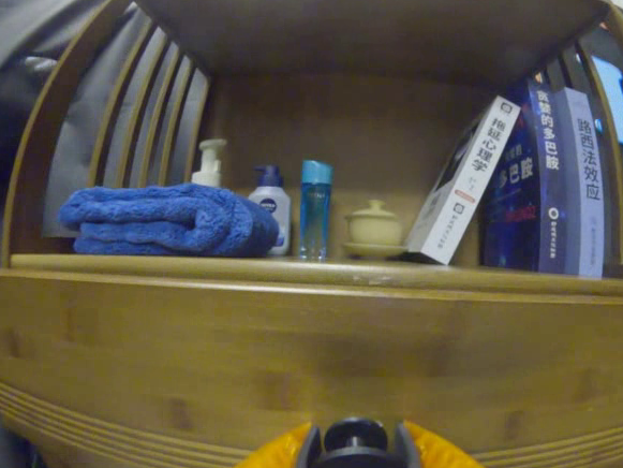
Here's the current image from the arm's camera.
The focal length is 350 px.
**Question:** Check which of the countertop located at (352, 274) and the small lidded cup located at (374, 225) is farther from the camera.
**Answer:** small lidded cup

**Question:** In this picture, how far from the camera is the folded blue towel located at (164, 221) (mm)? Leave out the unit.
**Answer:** 251

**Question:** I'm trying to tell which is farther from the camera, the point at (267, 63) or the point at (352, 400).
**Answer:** point at (267, 63)

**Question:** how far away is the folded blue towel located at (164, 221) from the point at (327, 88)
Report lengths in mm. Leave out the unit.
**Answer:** 446

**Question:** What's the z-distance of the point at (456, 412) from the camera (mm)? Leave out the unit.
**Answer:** 145

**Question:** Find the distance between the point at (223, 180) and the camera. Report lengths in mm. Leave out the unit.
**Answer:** 567

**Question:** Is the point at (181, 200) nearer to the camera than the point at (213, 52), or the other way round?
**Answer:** point at (181, 200)

